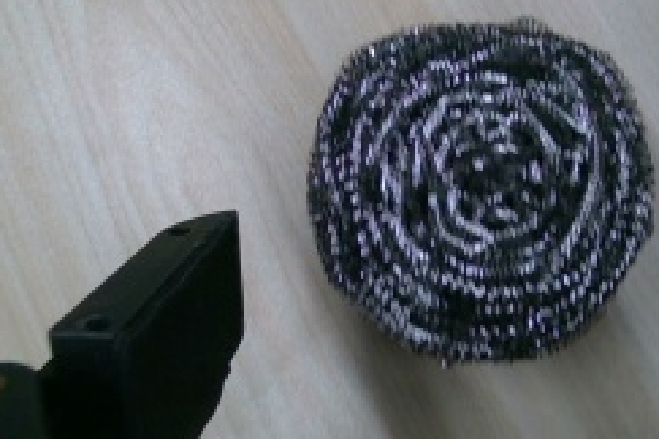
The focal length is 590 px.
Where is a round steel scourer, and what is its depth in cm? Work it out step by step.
Location: (481, 180)
Endpoints: (310, 189), (649, 189)
Size in the image = 649 - 310 = 339 px
Physical size: about 5.9 cm
Distance = focal length * physical size / size in the image = 590 * 5.9 / 339 = 10.3 cm
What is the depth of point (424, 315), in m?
0.100
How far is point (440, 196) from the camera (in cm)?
9.9
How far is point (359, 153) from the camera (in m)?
0.102
